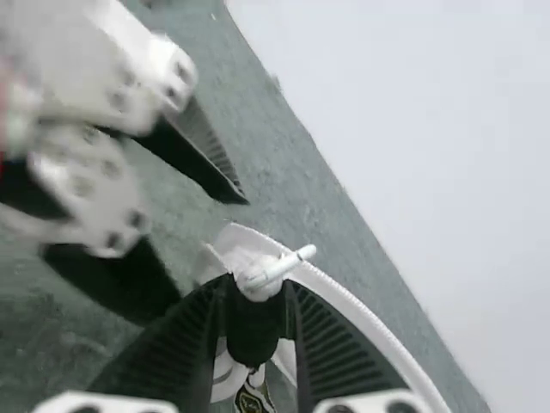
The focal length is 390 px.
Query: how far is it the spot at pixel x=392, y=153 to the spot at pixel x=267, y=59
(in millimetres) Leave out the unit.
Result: 239
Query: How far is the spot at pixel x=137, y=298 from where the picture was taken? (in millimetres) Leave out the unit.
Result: 143
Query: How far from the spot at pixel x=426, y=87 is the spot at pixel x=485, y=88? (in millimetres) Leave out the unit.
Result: 65
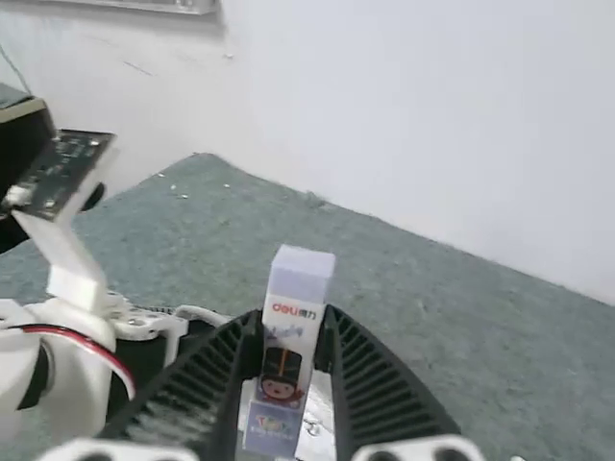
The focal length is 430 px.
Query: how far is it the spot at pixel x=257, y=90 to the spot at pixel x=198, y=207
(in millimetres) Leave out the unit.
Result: 193
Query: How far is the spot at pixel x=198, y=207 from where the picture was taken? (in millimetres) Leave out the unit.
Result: 592
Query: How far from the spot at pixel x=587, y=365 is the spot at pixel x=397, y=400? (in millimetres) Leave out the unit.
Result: 371
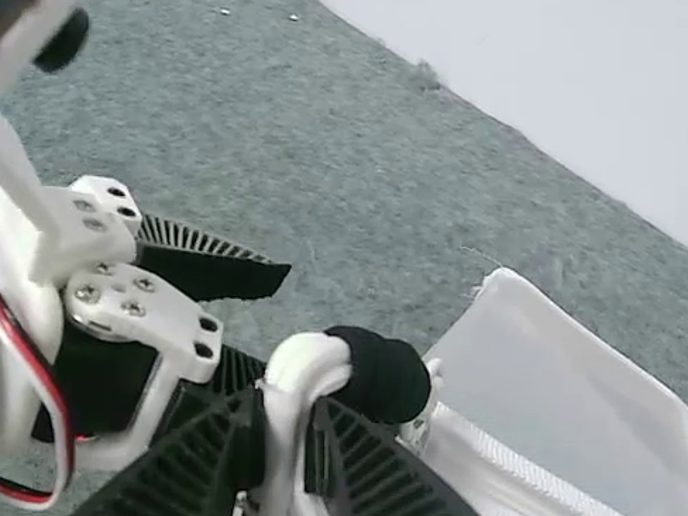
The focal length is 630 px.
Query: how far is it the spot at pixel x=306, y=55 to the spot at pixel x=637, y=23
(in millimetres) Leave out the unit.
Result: 306
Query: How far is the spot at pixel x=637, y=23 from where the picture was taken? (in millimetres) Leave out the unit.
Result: 533
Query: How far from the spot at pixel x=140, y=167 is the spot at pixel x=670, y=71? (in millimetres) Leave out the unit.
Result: 431
